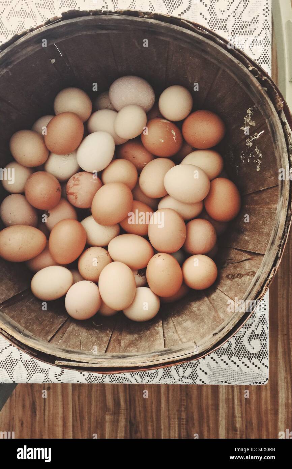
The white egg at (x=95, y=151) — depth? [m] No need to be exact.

0.50m, roughly.

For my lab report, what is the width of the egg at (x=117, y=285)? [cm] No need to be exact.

Just about 4cm.

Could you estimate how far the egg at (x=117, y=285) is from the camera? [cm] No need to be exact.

It's about 48cm away.

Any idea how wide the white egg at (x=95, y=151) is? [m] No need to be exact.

0.04m or so.

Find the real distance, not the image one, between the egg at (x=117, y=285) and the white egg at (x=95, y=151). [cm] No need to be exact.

It comes to 16cm.

